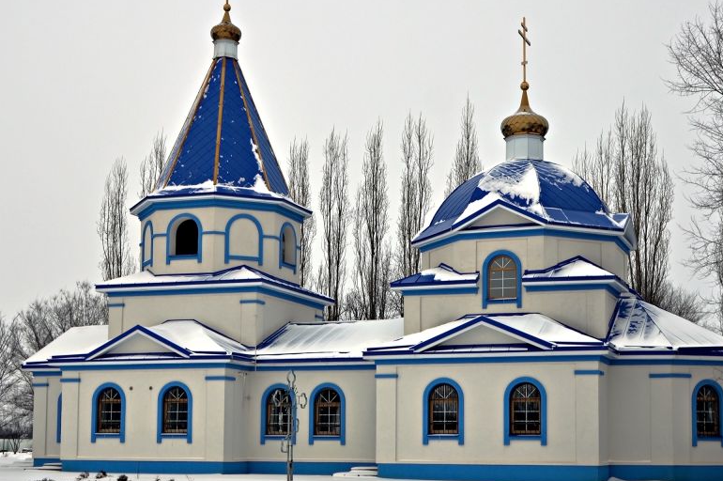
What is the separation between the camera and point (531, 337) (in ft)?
81.9

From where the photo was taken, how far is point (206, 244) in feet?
97.5

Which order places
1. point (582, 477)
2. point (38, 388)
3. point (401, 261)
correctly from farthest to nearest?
1. point (401, 261)
2. point (38, 388)
3. point (582, 477)

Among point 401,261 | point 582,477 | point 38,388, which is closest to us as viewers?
point 582,477

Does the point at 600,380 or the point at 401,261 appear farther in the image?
the point at 401,261

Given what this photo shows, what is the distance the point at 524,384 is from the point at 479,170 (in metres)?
15.2

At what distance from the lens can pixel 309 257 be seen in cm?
4080

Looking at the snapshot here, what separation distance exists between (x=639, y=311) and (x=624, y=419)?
3.15m

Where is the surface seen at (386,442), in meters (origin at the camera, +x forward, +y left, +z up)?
(26.27, -0.59, -4.78)

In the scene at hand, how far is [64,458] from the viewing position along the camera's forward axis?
1136 inches

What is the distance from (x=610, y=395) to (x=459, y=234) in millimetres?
5374

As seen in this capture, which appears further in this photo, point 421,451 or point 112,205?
point 112,205

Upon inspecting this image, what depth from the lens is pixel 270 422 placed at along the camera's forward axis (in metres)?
28.9

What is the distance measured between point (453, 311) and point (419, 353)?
6.50 ft

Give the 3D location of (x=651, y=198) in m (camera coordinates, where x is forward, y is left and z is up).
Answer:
(37.10, -9.73, 1.40)

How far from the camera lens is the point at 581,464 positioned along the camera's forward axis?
80.9 ft

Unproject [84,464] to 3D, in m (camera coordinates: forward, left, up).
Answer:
(28.64, 7.17, -5.79)

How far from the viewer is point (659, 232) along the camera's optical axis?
36762mm

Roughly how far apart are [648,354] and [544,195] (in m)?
4.77

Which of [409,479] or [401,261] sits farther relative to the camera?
[401,261]

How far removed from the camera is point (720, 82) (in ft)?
68.5

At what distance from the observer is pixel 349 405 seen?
28.4 metres

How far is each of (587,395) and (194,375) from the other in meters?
9.94
